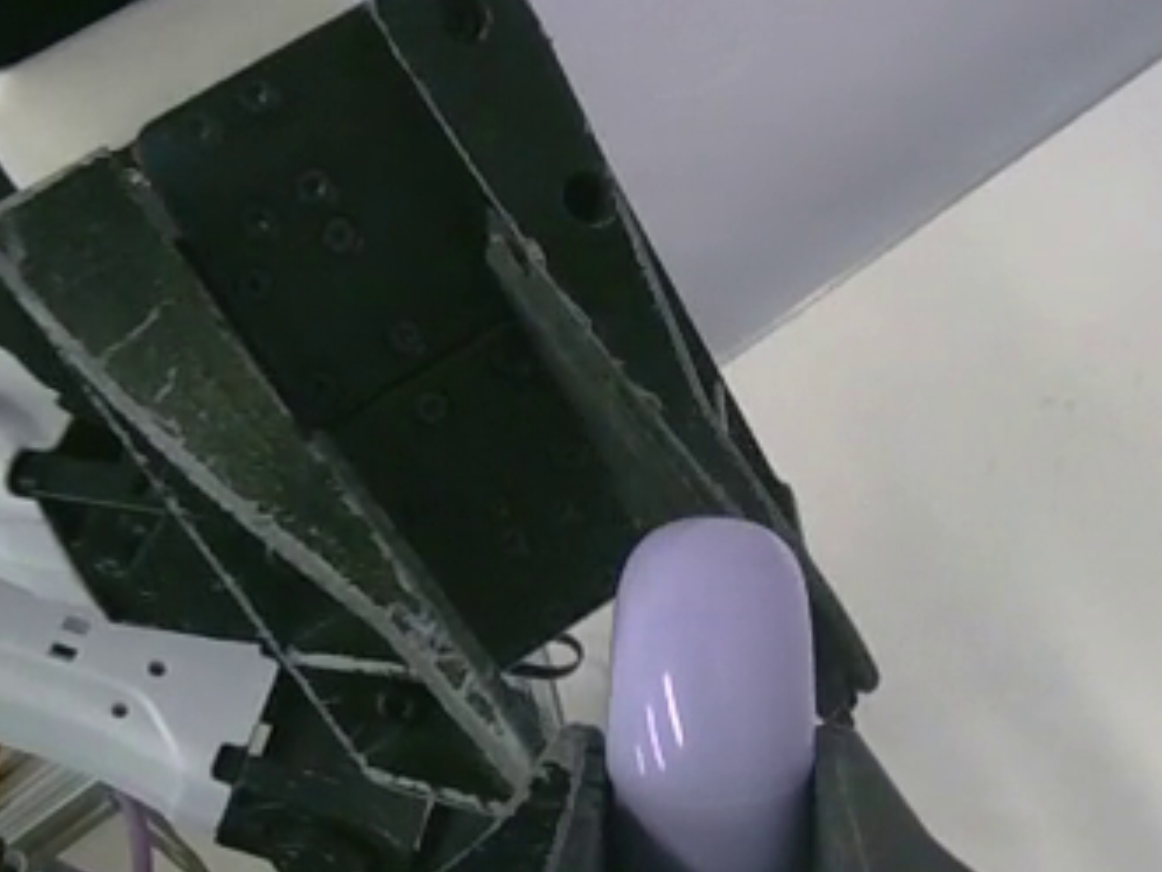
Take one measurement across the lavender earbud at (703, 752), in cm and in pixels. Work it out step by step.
Actual size ≈ 1.9 cm
Endpoints: (607, 752), (813, 752)
Size in the image = 813 - 607 = 206 px
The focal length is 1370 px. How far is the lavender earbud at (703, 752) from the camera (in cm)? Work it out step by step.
Depth = focal length × actual size / size in the image = 1370 × 1.9 / 206 = 12.6 cm
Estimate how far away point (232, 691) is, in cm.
45.4
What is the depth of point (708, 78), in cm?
69.6
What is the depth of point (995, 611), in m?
0.516
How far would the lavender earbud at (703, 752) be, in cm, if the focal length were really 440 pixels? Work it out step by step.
Depth = focal length × actual size / size in the image = 440 × 1.9 / 206 = 4.1 cm
